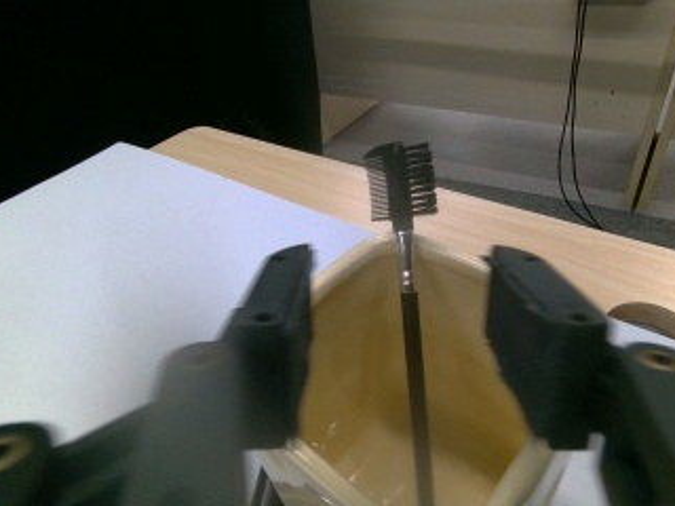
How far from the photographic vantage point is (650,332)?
23.6 centimetres

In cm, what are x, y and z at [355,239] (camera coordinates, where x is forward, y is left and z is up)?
(33.5, -1.4, 1.0)

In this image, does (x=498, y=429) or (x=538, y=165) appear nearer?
(x=498, y=429)

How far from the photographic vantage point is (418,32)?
1.358 meters

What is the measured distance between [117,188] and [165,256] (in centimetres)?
14.1

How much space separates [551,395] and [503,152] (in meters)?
1.664

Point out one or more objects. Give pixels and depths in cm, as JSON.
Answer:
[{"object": "brush handle", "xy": [408, 317], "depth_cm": 15.5}, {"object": "cup", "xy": [357, 422], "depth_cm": 19.9}]

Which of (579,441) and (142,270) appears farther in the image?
(142,270)

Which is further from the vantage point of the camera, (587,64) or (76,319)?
(587,64)

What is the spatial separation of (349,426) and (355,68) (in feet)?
5.083

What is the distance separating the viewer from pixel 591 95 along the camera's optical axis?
1.185 metres

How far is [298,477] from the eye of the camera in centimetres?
8.7

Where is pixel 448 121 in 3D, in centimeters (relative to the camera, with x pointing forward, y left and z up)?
(172.1, -42.3, 50.1)

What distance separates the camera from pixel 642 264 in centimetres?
30.0

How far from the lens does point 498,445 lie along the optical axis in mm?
184

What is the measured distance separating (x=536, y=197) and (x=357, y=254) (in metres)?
1.523

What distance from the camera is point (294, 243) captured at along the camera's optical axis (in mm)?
343

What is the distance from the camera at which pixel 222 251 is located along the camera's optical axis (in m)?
0.348
